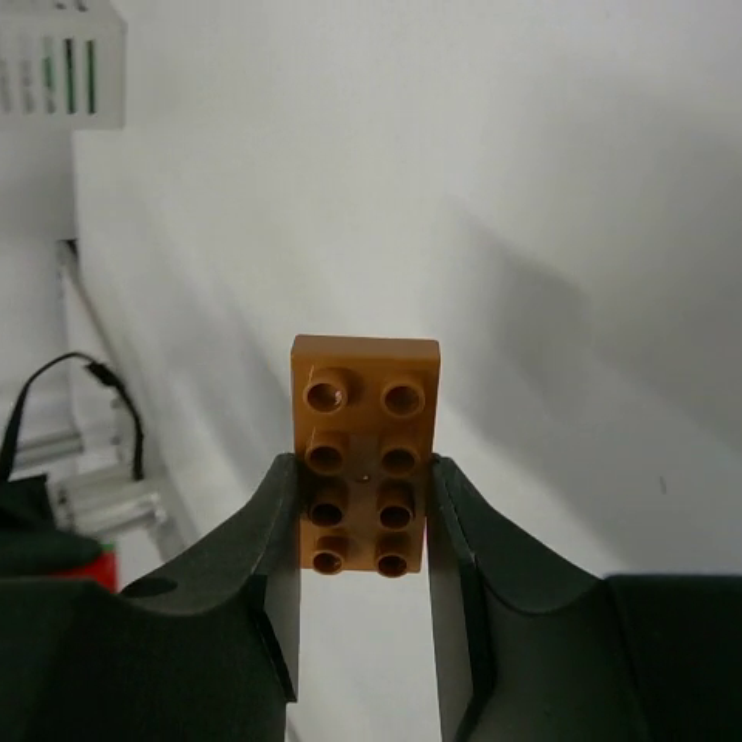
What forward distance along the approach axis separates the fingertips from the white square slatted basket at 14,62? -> Approximately 31.5 centimetres
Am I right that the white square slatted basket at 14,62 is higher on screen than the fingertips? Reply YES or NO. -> YES
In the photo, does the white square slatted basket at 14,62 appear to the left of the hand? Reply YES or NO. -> YES
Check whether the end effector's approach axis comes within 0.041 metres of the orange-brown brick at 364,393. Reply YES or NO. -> YES
